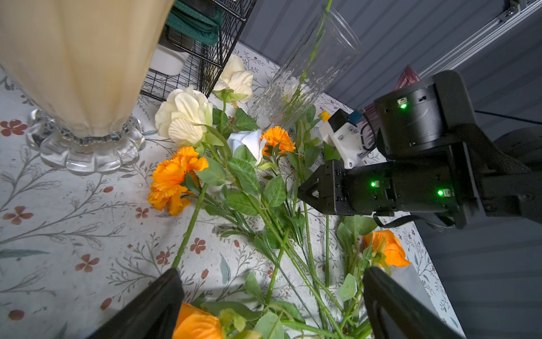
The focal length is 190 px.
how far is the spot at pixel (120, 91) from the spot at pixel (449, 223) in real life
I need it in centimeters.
Approximately 30.2 centimeters
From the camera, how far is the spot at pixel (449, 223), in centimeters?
Approximately 18.4 centimeters
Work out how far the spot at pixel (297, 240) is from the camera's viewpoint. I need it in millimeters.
Approximately 264 millimeters
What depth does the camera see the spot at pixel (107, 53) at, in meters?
Approximately 0.104 meters
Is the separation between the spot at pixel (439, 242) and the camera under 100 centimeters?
Yes
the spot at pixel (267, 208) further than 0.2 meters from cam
Yes
